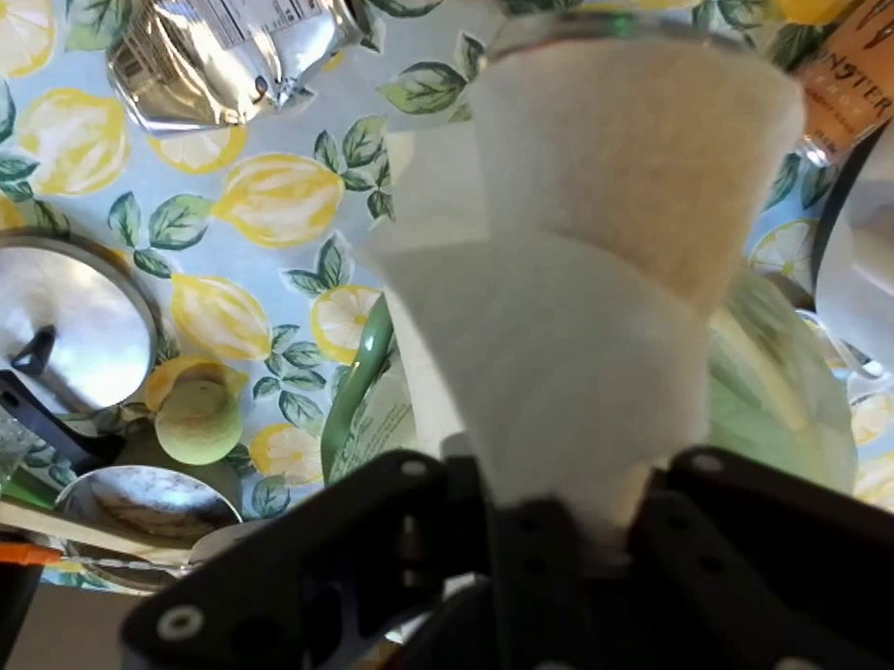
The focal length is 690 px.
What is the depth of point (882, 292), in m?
0.43
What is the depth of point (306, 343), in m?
0.56
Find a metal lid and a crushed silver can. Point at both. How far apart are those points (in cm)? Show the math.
Metal lid: pixel (44, 314), depth ≈ 50.9 cm
Crushed silver can: pixel (213, 59), depth ≈ 40.5 cm
Difference in the image plane ≈ 20.9 cm
Depth difference = 50.9 − 40.5 = 10.4 cm
Distance = √(difference in the image plane² + depth difference²) = √(20.9² + 10.4²) = 23.3 cm
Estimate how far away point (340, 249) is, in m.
0.51
